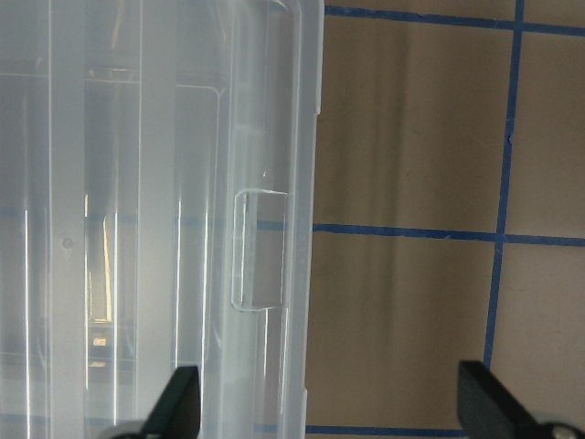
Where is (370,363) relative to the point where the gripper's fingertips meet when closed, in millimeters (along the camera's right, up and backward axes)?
(74, -113, -337)

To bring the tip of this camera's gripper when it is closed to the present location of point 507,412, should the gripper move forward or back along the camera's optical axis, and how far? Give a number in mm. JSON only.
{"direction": "back", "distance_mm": 47}

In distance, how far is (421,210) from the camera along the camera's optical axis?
485mm

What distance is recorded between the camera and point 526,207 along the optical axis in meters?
0.490

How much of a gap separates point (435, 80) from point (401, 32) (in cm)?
6.4

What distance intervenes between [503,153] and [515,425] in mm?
434

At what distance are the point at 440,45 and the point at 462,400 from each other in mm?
426

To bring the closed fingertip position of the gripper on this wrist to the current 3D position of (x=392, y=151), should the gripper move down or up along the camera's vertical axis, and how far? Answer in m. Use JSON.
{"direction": "up", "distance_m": 0.134}

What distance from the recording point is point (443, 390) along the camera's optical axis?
50.4 centimetres

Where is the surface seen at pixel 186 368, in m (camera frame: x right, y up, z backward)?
(-0.038, -0.051, -0.143)

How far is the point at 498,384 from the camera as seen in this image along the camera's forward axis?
0.127m

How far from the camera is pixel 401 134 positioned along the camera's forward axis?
476 mm

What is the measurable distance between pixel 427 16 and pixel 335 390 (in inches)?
17.22

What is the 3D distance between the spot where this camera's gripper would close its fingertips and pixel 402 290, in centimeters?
35.1

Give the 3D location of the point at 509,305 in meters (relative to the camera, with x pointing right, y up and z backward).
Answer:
(0.250, -0.106, -0.499)

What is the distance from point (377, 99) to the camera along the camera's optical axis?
47.2 centimetres

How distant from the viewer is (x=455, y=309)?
496mm

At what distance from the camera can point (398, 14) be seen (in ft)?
1.525

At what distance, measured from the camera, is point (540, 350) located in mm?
505

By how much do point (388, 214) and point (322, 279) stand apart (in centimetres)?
10.7

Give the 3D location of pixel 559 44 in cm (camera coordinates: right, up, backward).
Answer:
(29.7, 19.5, -47.6)

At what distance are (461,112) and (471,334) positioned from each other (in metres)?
0.258

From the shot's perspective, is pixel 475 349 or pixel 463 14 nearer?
pixel 463 14
